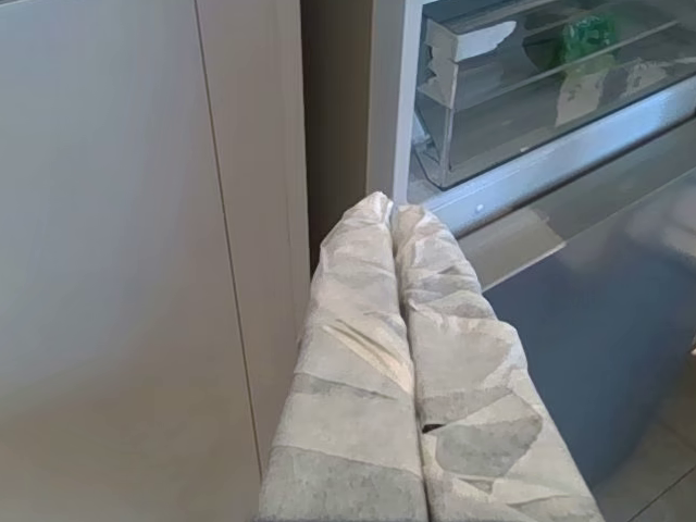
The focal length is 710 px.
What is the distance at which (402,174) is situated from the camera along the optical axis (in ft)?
1.862

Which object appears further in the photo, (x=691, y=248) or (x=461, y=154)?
(x=691, y=248)

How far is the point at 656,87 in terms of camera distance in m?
0.737

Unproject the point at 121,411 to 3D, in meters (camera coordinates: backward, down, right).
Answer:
(-0.556, 0.118, -0.180)

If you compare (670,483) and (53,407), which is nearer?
(53,407)

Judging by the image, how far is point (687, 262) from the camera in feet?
2.923

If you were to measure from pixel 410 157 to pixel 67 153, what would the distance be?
26.3 centimetres

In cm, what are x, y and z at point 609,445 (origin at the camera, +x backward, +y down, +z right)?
(-119.6, 30.6, 43.0)

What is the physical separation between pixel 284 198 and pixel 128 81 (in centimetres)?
16.0

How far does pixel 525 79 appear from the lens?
0.590 metres

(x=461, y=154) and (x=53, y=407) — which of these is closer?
(x=53, y=407)

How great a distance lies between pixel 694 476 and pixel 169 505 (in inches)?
42.89

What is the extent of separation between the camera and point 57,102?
384mm

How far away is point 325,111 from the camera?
52.8cm

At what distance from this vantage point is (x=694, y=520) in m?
1.303

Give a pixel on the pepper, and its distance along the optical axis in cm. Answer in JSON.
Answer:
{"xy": [586, 36], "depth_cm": 62.6}

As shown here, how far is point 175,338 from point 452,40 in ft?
0.990

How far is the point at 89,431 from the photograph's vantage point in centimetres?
54.8
